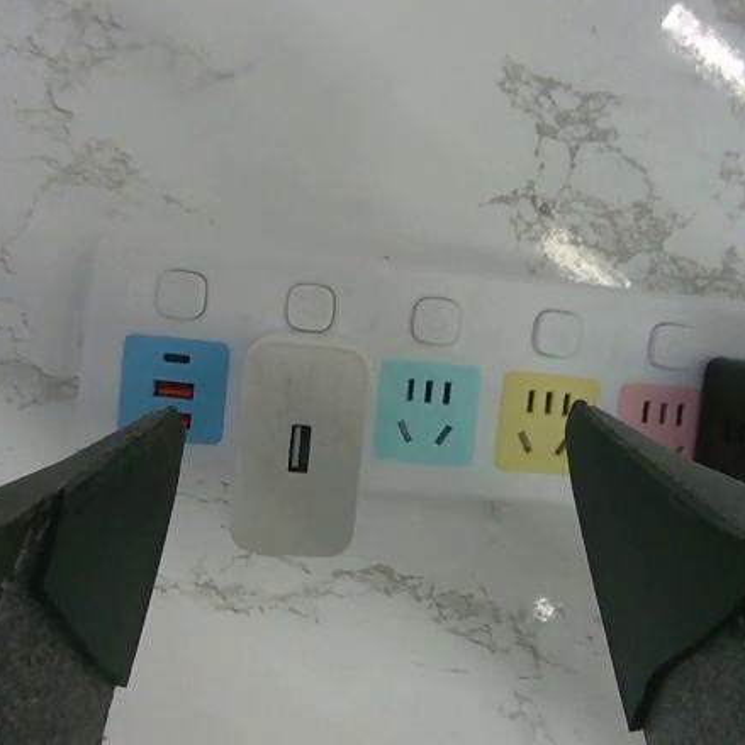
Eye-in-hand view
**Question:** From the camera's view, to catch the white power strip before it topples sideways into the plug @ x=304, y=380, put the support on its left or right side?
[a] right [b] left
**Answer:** [b] left

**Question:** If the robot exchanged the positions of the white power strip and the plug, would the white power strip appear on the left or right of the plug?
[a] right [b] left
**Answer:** [b] left

